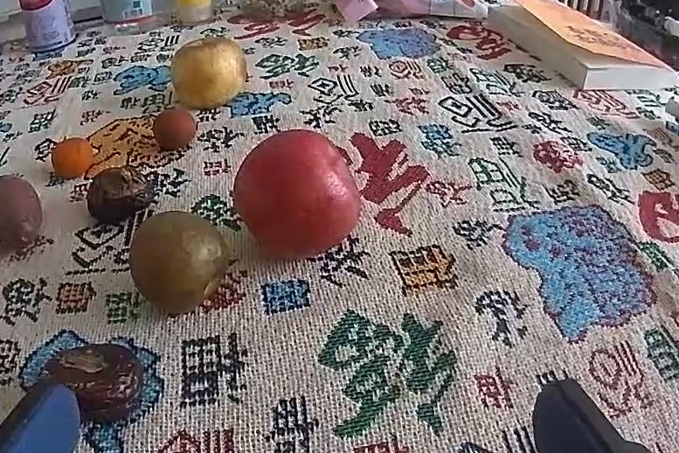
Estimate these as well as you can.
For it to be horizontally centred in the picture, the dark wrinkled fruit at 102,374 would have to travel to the right.
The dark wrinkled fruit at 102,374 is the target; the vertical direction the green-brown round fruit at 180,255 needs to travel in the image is down.
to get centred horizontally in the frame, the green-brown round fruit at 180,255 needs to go right.
